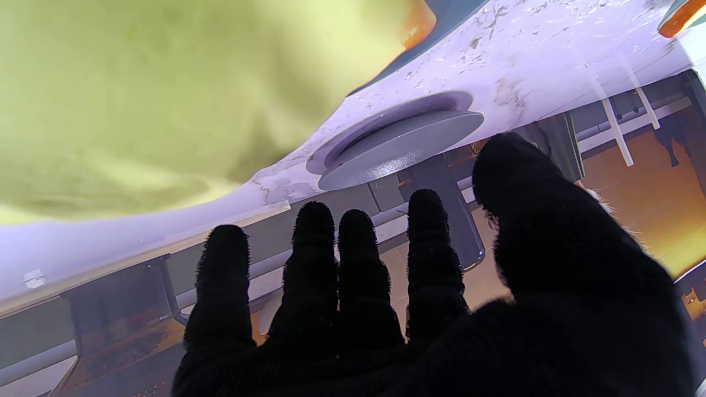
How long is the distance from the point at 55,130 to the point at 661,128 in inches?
44.69

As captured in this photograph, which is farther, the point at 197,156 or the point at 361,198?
the point at 361,198

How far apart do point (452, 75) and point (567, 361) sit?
0.203 metres

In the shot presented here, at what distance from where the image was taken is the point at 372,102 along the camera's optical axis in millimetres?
204

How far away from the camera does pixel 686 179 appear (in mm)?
748

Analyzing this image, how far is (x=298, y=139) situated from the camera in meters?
0.135

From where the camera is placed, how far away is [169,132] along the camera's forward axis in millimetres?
94

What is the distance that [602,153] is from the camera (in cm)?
70.4

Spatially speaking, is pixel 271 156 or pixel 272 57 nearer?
pixel 272 57

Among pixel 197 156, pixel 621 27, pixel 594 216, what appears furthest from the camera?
pixel 621 27

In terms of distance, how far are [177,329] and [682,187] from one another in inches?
44.31

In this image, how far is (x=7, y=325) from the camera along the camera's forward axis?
1.175 ft

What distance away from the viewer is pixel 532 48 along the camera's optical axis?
0.719 feet

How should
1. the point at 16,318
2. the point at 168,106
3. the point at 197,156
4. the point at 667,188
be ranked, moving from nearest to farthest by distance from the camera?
the point at 168,106 < the point at 197,156 < the point at 16,318 < the point at 667,188

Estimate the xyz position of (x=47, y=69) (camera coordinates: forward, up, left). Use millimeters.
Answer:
(61, 26, 64)

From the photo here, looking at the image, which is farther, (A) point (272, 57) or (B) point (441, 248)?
(B) point (441, 248)

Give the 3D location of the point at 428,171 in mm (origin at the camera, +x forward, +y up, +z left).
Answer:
(570, 48, -138)

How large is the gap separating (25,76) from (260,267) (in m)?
0.415

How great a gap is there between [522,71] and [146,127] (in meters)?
0.282

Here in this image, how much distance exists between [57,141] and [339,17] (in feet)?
0.267

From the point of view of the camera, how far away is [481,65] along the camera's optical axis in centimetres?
21.5

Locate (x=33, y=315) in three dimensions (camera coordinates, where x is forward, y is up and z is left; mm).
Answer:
(367, -148, 401)

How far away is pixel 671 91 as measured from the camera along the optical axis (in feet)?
2.661
